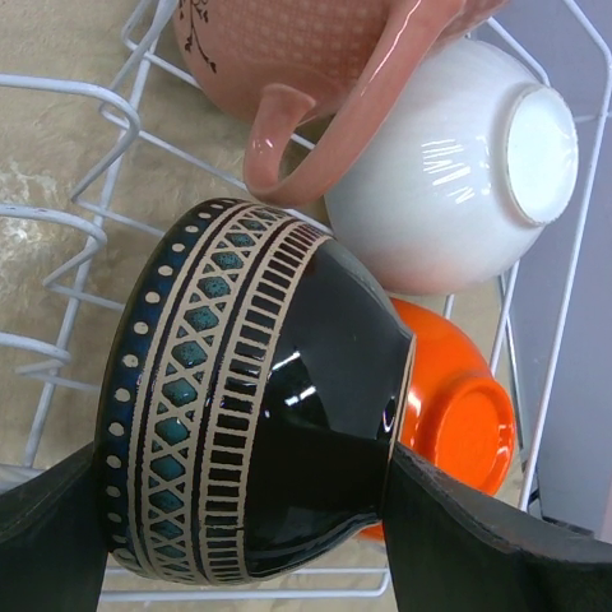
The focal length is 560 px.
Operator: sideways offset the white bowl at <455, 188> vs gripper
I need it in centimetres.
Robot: 7.8 cm to the right
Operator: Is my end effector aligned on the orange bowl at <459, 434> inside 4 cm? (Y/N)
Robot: N
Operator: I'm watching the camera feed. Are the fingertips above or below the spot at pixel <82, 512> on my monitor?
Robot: above
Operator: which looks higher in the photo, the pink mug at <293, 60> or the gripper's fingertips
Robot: the pink mug at <293, 60>
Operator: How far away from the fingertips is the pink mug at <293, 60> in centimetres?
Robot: 11.4 cm
